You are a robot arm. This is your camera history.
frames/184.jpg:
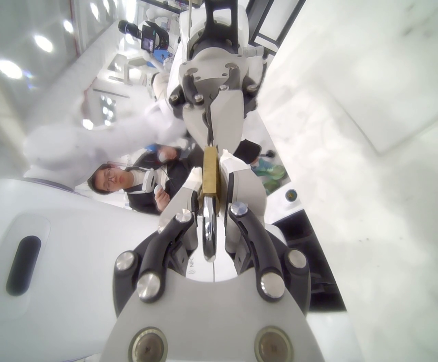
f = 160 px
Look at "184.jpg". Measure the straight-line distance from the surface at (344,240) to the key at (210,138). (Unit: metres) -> 0.243 meters
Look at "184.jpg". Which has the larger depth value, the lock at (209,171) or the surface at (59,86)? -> the surface at (59,86)
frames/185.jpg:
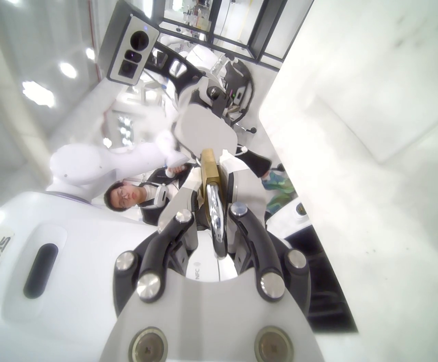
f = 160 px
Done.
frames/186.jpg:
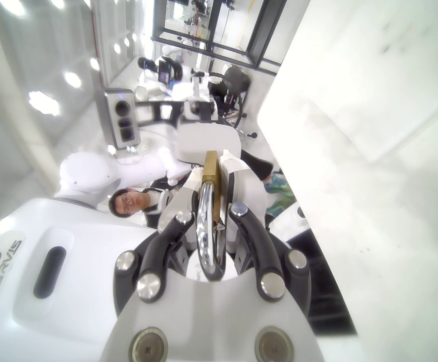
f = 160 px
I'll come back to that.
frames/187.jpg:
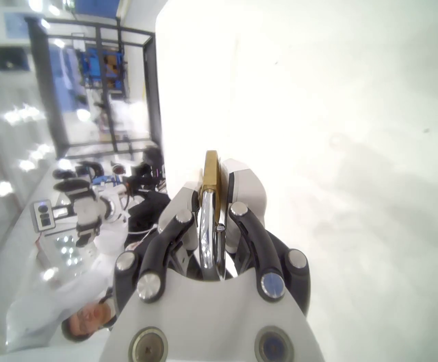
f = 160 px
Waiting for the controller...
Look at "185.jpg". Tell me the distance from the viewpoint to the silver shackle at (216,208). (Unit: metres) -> 0.096 meters
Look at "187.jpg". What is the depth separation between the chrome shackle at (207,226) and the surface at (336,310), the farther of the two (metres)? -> 0.087 meters
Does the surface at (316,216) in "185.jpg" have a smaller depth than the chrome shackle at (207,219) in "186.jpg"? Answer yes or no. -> no
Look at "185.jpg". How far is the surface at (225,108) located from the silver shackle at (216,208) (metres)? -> 0.112 meters
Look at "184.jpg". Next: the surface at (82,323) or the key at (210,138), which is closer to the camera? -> the key at (210,138)
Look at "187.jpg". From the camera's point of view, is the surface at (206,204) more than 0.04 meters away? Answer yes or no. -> yes
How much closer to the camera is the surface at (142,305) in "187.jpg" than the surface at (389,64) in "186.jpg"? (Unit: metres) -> 0.135 meters
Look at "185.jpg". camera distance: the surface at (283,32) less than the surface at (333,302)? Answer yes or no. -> no
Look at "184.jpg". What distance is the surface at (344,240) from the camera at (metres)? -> 0.224 meters
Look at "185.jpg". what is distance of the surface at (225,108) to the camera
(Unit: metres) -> 0.166 meters
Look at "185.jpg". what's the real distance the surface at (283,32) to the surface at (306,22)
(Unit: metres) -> 1.179 meters
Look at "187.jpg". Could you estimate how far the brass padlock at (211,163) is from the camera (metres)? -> 0.106 meters
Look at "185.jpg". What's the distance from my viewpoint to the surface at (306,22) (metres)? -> 0.347 meters
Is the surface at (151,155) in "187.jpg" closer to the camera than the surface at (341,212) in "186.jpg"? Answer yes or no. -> no
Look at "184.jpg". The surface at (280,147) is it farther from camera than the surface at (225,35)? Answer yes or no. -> yes
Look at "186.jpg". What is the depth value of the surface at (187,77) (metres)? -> 2.205 meters
